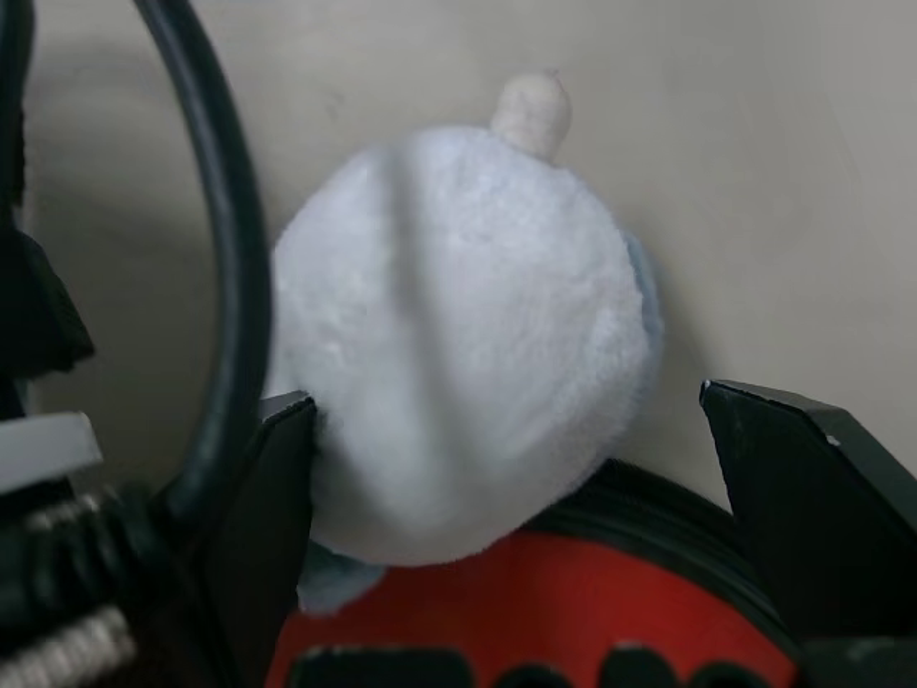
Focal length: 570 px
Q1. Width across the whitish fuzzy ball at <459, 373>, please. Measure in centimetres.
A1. 6.3

